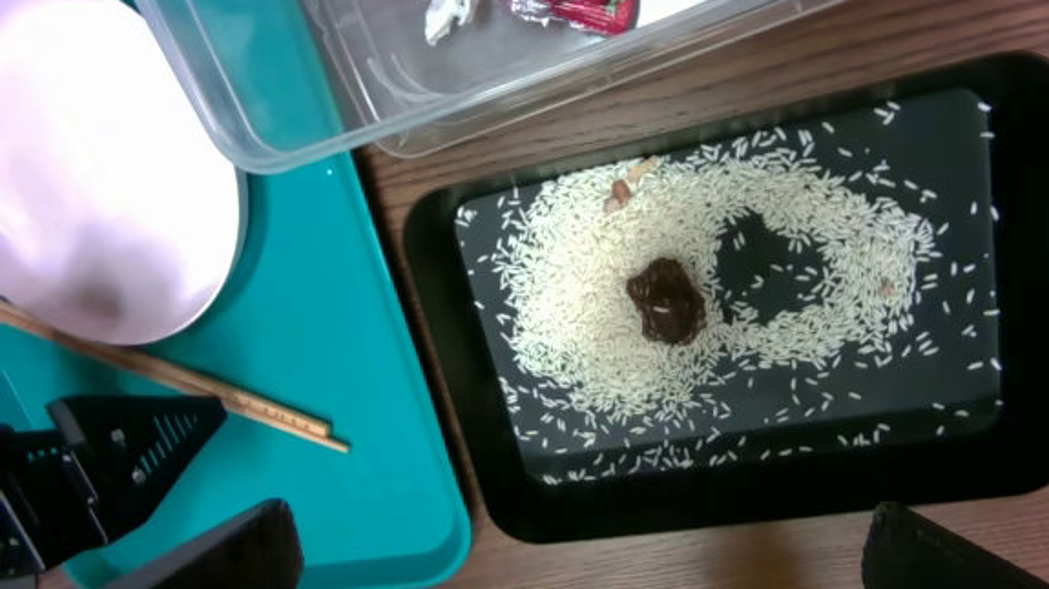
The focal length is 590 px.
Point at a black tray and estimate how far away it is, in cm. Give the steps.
Position in the image: (1004, 453)
Edges: (726, 121), (819, 514)
Size in the image = sqrt((819 - 726)^2 + (514 - 121)^2) = 404 px
Real size ≈ 19.9 cm
Depth = focal length * real size / size in the image = 590 * 19.9 / 404 = 29.1 cm
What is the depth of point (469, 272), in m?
0.306
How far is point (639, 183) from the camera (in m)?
0.278
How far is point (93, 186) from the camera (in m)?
0.321
